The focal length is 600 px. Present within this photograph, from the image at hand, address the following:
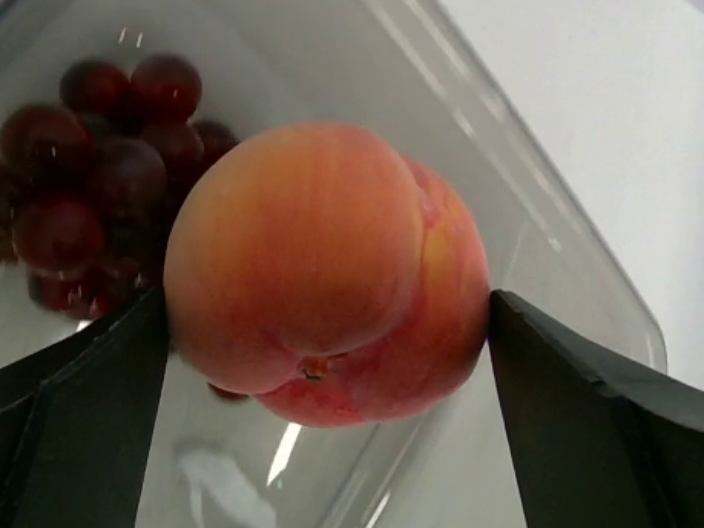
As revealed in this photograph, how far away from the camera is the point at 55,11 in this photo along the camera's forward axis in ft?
0.594

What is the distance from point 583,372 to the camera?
96mm

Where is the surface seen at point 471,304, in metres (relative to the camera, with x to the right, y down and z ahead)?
(0.026, 0.009, 0.132)

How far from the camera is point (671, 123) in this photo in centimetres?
41.7

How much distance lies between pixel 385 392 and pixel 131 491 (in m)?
0.056

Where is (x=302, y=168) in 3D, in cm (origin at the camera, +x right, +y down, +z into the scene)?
(-1.0, -1.9, 12.0)

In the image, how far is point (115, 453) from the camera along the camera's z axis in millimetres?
111

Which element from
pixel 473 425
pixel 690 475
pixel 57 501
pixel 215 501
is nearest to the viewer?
pixel 690 475

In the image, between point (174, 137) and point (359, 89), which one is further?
point (359, 89)

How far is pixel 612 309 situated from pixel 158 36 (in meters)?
0.211

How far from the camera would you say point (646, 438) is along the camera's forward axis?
0.077 metres

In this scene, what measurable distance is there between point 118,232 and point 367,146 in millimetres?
68

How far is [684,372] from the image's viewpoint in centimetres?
47.5

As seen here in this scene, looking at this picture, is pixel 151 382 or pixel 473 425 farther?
pixel 473 425

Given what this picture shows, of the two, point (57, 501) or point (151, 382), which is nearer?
point (57, 501)

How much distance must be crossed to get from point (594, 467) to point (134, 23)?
0.631ft

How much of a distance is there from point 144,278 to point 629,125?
344 millimetres

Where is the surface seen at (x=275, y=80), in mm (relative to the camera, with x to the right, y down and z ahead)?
(-31, -73, 235)

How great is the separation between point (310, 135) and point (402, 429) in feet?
0.704

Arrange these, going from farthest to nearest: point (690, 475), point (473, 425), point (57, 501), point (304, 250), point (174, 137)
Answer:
point (473, 425)
point (174, 137)
point (304, 250)
point (57, 501)
point (690, 475)

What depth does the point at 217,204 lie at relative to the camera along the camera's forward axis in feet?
0.398

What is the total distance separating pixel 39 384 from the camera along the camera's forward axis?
87 mm

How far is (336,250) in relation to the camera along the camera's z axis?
0.375 ft
